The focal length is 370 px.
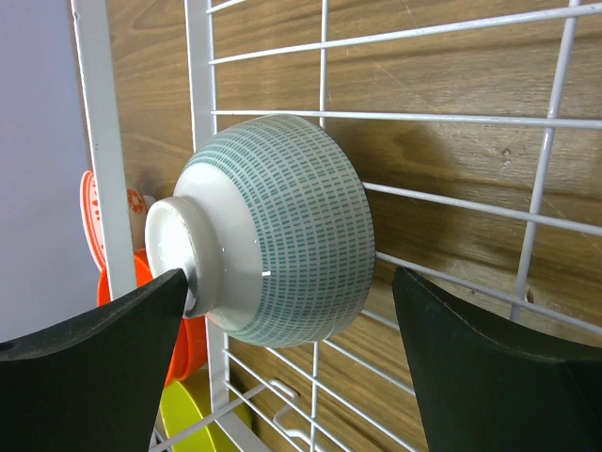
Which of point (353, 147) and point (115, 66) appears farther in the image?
point (115, 66)

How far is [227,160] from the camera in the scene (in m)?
0.141

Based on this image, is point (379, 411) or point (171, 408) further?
point (171, 408)

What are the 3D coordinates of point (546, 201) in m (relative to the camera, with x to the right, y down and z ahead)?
(0.093, -0.010, 0.140)

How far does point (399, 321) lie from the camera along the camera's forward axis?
140 millimetres

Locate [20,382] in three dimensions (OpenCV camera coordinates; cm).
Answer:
(-4.8, 2.6, 6.2)

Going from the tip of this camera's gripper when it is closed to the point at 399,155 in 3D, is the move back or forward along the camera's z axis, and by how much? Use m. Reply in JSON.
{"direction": "forward", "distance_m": 0.033}

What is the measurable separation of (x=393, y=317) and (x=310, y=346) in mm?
79

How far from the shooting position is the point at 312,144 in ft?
0.465

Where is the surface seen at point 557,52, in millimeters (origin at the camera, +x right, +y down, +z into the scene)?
(90, -62, 129)

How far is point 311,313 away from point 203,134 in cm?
12.7

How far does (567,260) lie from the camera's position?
139mm

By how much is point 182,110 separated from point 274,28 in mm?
135

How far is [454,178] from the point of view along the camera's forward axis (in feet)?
0.539

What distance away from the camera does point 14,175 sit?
553 mm

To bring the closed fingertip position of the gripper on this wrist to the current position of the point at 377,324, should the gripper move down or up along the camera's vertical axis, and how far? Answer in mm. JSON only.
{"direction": "down", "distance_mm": 36}

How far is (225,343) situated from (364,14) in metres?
0.215

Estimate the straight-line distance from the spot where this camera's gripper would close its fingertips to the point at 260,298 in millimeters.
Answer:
19

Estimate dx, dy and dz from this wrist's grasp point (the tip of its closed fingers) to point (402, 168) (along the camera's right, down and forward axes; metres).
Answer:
(0.055, -0.049, 0.033)

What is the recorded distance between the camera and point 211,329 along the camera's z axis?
0.245 m

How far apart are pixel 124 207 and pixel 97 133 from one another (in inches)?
1.52

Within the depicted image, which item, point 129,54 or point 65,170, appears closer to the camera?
point 129,54

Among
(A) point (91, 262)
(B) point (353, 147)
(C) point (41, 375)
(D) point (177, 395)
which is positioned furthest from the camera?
(A) point (91, 262)

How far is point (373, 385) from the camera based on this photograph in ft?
0.729

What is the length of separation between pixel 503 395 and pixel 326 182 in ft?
0.288

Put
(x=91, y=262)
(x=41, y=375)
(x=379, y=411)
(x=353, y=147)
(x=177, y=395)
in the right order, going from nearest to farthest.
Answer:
1. (x=41, y=375)
2. (x=353, y=147)
3. (x=379, y=411)
4. (x=177, y=395)
5. (x=91, y=262)

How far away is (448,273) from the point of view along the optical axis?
0.573ft
